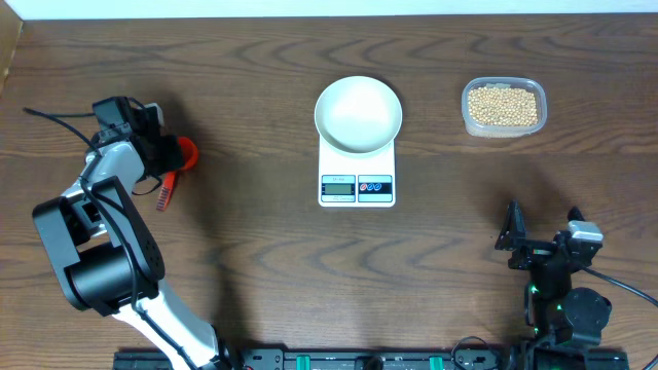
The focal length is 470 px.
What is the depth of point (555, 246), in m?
0.69
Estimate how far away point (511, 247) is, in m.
0.71
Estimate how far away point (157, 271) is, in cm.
52.7
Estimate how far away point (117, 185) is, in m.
0.51
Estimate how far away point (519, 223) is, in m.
0.71
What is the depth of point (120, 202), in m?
0.50
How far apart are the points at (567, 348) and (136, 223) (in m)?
0.57
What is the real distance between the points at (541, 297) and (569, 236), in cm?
13.1
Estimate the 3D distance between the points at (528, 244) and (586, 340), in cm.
15.5
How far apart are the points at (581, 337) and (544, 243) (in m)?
0.15
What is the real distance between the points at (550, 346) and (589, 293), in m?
0.10
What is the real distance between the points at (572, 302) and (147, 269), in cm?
51.1
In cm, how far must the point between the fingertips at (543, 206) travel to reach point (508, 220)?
6.3
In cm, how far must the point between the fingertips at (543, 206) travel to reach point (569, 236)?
6.5
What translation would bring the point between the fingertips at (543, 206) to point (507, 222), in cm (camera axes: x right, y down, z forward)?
-6.0, 2.6, -0.6
